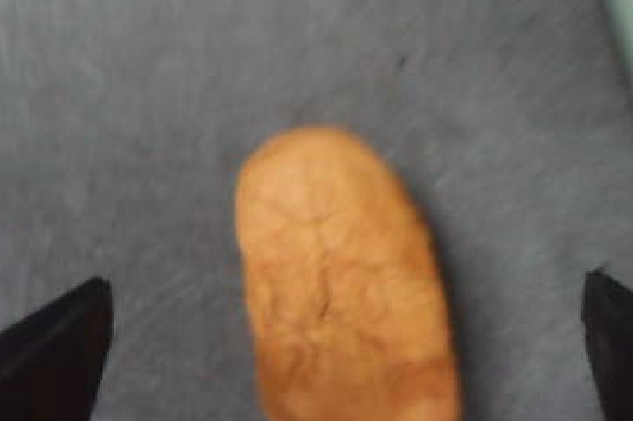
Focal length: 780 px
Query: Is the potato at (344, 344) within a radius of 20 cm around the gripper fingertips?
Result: Yes.
